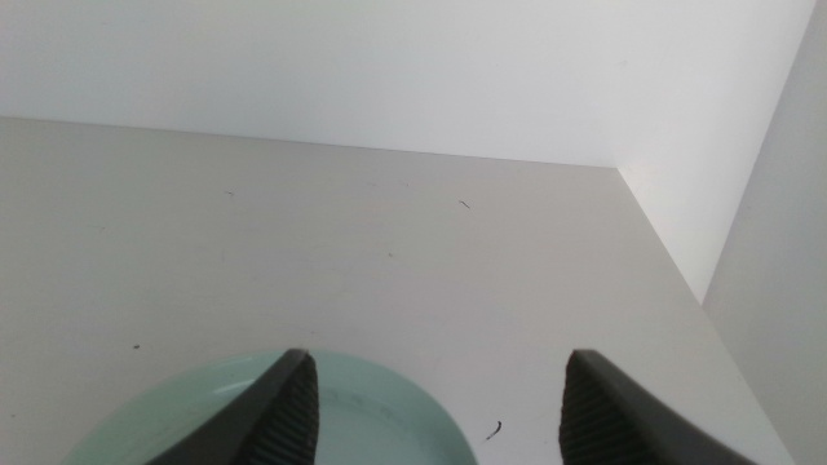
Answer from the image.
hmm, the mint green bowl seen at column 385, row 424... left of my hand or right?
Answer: left
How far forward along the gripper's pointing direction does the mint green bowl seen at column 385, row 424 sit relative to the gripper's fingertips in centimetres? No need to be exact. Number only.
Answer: 16
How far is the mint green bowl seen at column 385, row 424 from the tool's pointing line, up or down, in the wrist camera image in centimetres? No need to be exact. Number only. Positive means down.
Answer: +13
